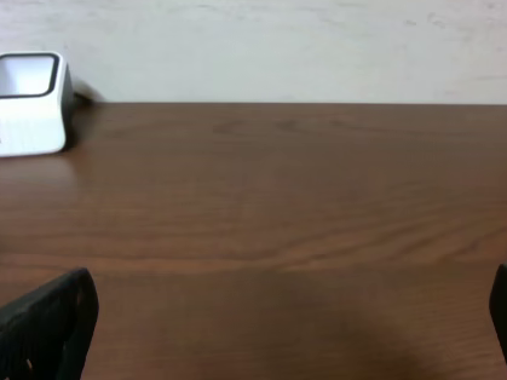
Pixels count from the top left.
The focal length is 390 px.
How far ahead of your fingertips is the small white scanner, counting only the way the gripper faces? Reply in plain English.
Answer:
Projected onto the approach axis, the distance from the fingertips to the small white scanner comes to 13.2 inches.
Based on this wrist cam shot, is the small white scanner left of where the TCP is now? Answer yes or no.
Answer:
yes
